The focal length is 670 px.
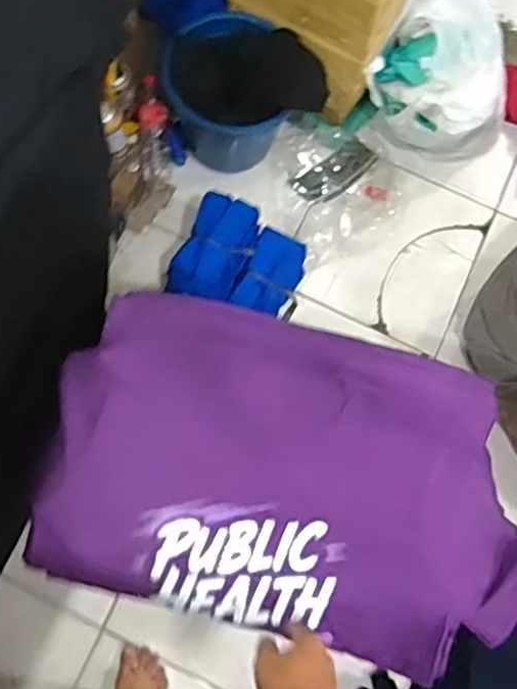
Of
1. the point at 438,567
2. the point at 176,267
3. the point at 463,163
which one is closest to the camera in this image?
the point at 438,567

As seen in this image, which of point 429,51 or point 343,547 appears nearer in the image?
point 343,547

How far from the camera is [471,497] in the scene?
0.876 meters

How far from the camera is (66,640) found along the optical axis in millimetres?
1291

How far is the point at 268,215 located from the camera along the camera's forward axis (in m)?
1.469

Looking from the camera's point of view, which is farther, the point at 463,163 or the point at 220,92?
the point at 463,163

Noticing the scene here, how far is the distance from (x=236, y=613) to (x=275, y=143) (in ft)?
3.381

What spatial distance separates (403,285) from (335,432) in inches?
28.10

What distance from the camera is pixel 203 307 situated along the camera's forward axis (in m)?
0.879

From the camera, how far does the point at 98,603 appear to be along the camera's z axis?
1.294 metres

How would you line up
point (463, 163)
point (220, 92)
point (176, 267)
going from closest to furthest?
1. point (176, 267)
2. point (220, 92)
3. point (463, 163)

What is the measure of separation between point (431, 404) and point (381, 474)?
0.108 meters

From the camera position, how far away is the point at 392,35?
1.404 meters

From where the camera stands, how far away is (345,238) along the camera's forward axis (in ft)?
4.814

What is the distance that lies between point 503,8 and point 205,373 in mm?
1490

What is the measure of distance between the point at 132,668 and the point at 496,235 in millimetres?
1162

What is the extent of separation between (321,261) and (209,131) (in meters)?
0.376

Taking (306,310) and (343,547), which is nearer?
(343,547)

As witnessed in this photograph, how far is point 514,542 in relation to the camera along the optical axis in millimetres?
938

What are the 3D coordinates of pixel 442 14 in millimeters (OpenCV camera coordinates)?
(403, -721, 1453)

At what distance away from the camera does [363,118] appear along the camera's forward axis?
5.022 ft

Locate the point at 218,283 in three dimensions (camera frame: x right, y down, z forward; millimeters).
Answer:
(-75, -113, 1232)

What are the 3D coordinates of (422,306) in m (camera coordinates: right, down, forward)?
(0.359, -0.083, 1.480)
